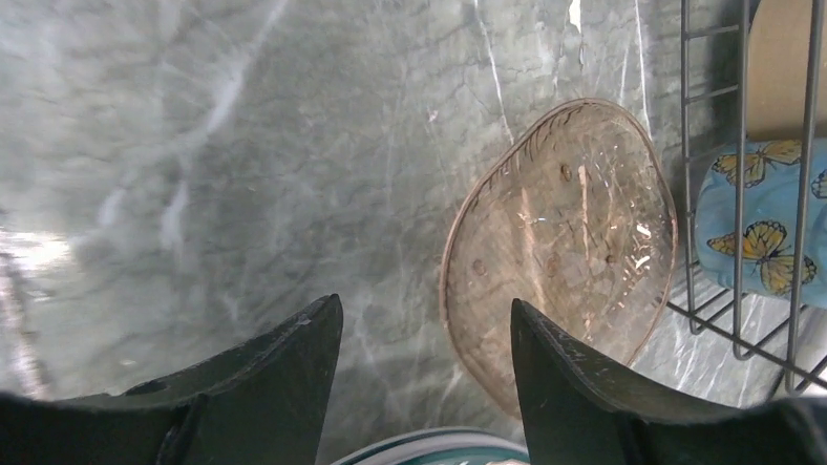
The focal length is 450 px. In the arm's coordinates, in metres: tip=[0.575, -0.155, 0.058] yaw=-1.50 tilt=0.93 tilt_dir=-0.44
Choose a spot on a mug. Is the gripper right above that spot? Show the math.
Mug: at (771, 206)
Spot straight below the gripper: (380, 290)
Offset right in the image ≈ 0.177 m
Offset up in the image ≈ 0.034 m
Image right, in the arm's axes = (cos(yaw), sin(yaw)) = (cos(-1.50), sin(-1.50)) = (0.071, -0.997)
Image up, in the arm's axes = (-sin(yaw), cos(yaw)) = (0.997, 0.071)
Move = offset right × image right + offset up × image up = 0.177 × (0.071, -0.997) + 0.034 × (0.997, 0.071) = (0.046, -0.174) m
New position = tip + move = (0.575, -0.155) + (0.046, -0.174) = (0.621, -0.329) m
Length of the move = √(0.046² + (-0.174)²) = 0.180 m
Lined up (within 0.02 m)? 0.180 ≥ 0.02, so no
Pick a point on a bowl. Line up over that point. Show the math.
Bowl: at (562, 241)
Spot straight below the gripper: (380, 290)
Offset right in the image ≈ 0.098 m
Offset up in the image ≈ 0.015 m
Image right, in the arm's axes = (cos(yaw), sin(yaw)) = (cos(-1.50), sin(-1.50)) = (0.071, -0.997)
Image up, in the arm's axes = (-sin(yaw), cos(yaw)) = (0.997, 0.071)
Move = offset right × image right + offset up × image up = 0.098 × (0.071, -0.997) + 0.015 × (0.997, 0.071) = (0.022, -0.097) m
New position = tip + move = (0.575, -0.155) + (0.022, -0.097) = (0.597, -0.252) m
Length of the move = √(0.022² + (-0.097)²) = 0.099 m
Already lined up (within 0.02 m)? 0.099 ≥ 0.02, so no
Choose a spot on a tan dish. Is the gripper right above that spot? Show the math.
Tan dish: at (779, 74)
Spot straight below the gripper: (380, 290)
Offset right in the image ≈ 0.202 m
Offset up in the image ≈ 0.102 m
Image right, in the arm's axes = (cos(yaw), sin(yaw)) = (cos(-1.50), sin(-1.50)) = (0.071, -0.997)
Image up, in the arm's axes = (-sin(yaw), cos(yaw)) = (0.997, 0.071)
Move = offset right × image right + offset up × image up = 0.202 × (0.071, -0.997) + 0.102 × (0.997, 0.071) = (0.116, -0.194) m
New position = tip + move = (0.575, -0.155) + (0.116, -0.194) = (0.691, -0.349) m
Length of the move = √(0.116² + (-0.194)²) = 0.226 m
Lined up (within 0.02 m)? 0.226 ≥ 0.02, so no
